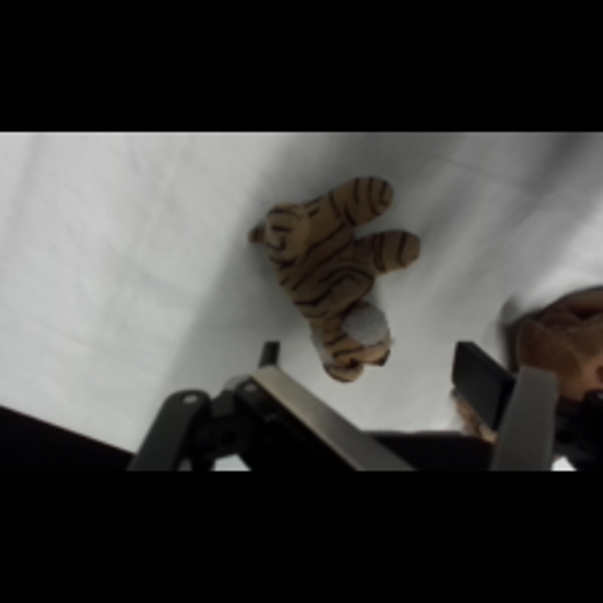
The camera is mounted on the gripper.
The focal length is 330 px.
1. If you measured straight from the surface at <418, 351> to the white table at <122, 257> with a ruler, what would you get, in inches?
10.1 inches
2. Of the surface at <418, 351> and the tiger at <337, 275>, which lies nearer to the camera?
the tiger at <337, 275>
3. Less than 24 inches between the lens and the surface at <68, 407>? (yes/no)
yes
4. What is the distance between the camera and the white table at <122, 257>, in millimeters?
254 millimeters
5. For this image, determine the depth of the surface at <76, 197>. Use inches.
9.5 inches
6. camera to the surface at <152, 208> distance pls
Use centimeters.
24.4 centimeters
